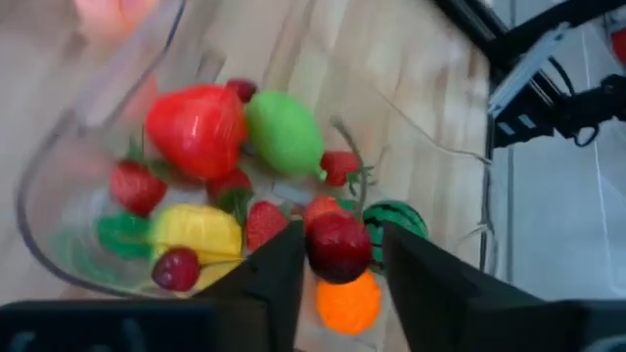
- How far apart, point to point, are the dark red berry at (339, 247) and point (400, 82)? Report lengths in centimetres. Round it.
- 32 centimeters
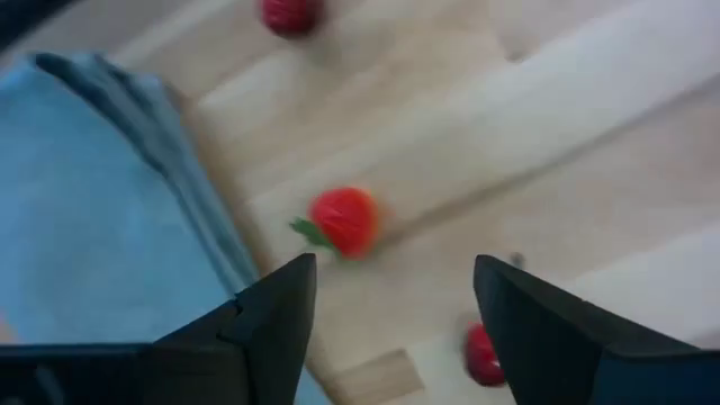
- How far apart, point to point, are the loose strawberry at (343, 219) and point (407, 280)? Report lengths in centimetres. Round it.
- 4 centimeters
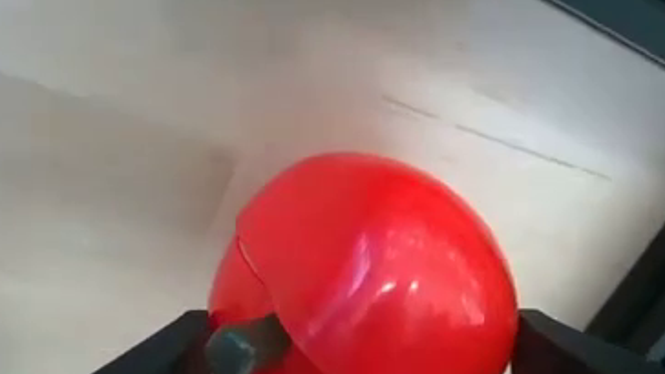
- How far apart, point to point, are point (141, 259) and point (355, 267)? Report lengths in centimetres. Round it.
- 7 centimeters
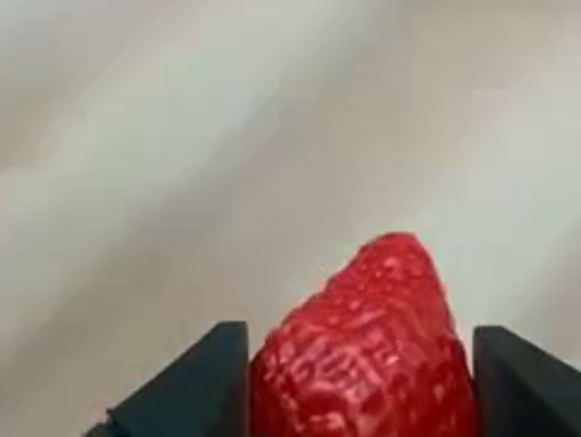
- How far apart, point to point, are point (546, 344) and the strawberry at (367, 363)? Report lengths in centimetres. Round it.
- 15 centimeters
